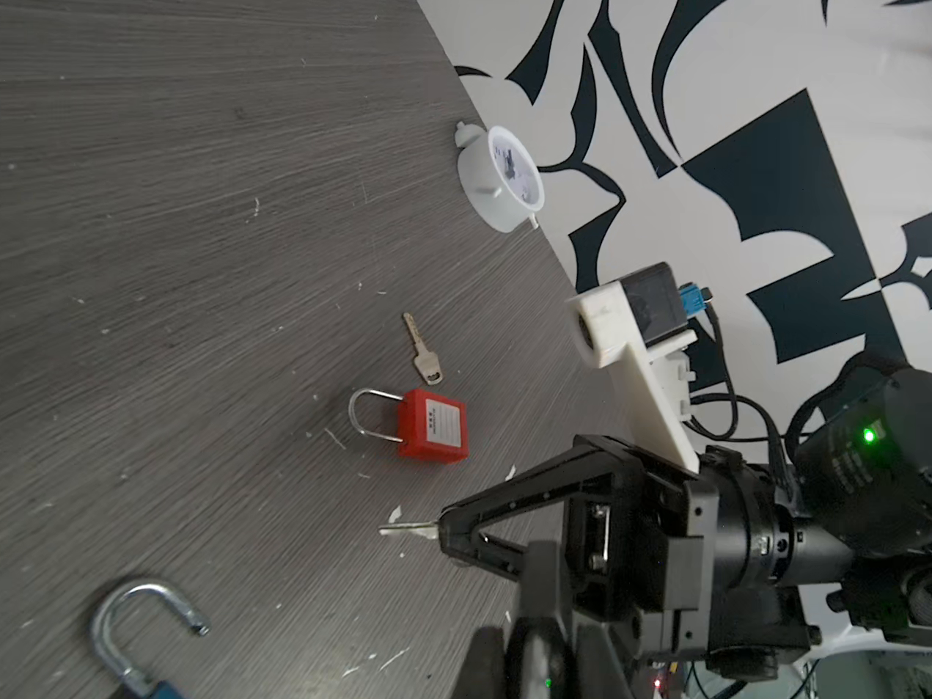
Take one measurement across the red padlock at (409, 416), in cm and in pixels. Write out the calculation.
Real span ≈ 4.0 cm
Opposite edges: (404, 456), (414, 390)
Span in the image = sqrt((414 - 404)^2 + (456 - 390)^2) = 67 px
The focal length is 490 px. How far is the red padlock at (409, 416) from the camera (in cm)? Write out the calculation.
Distance from the camera = focal length * real span / span in the image = 490 * 4.0 / 67 = 29.3 cm
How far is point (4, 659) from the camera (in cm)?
16.4
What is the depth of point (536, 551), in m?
0.099
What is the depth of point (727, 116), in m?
0.525
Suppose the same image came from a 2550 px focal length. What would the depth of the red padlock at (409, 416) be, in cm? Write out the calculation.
Distance from the camera = focal length * real span / span in the image = 2550 * 4.0 / 67 = 152.2 cm
